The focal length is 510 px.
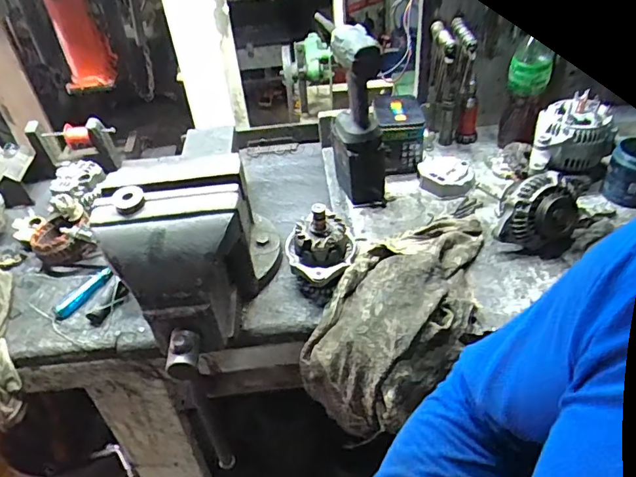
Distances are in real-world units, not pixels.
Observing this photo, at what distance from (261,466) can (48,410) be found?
0.520 m

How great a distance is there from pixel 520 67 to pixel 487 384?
81.2 centimetres

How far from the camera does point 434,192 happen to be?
102.4 cm

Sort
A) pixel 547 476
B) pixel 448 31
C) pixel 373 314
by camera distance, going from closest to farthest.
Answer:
pixel 547 476
pixel 373 314
pixel 448 31

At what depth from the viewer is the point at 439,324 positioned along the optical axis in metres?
0.756

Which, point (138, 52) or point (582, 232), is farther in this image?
point (138, 52)

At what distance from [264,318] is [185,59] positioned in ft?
2.554

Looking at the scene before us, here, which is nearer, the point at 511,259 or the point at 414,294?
the point at 414,294

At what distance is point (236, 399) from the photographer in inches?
46.96

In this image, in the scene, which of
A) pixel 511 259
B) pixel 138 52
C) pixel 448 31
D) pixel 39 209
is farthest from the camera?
pixel 138 52

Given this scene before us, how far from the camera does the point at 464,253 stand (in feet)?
2.883

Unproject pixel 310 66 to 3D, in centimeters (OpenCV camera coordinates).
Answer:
(-2.1, -46.5, 136.8)

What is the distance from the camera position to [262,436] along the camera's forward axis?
124.7cm

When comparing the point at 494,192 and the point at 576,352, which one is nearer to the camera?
the point at 576,352

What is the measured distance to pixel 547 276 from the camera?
33.61 inches

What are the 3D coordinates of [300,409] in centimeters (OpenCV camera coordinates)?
(-4.1, 41.4, 122.3)

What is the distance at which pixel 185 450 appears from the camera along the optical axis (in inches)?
42.47

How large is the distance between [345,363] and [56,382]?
1.709 ft

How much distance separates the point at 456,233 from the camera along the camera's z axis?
895 millimetres

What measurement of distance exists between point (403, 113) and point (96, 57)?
88.3 centimetres

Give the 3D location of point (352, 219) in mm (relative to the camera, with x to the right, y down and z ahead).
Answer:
(66, -36, 986)

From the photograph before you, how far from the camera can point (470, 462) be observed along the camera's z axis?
16.47 inches

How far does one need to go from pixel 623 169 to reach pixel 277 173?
28.05 inches
